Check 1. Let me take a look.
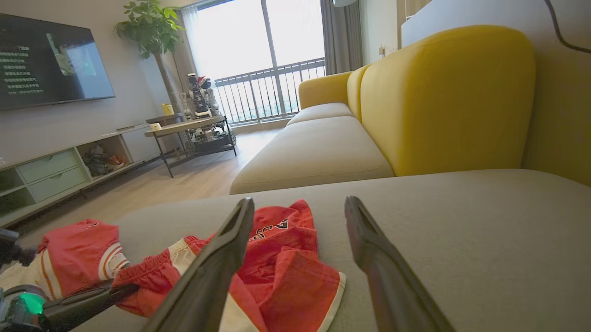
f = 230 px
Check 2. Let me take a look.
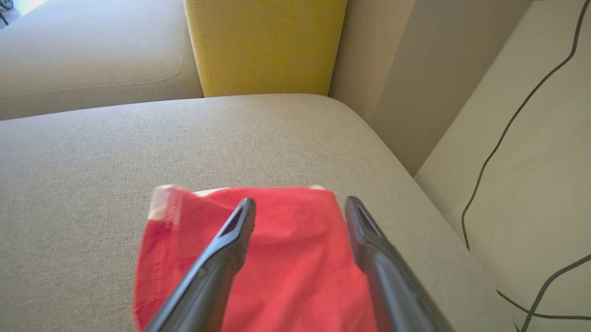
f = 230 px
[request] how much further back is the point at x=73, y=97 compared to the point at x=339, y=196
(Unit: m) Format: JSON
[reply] {"result_m": 0.17}
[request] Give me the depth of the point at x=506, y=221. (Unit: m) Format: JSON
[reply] {"result_m": 0.43}
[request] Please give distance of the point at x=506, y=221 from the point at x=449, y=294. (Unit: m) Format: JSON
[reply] {"result_m": 0.33}
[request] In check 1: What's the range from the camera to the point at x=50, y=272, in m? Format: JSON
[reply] {"result_m": 0.31}
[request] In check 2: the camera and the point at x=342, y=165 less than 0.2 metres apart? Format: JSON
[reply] {"result": false}
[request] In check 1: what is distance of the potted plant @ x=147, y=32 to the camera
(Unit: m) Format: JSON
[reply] {"result_m": 2.76}
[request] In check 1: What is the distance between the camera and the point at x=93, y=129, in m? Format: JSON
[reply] {"result_m": 2.18}
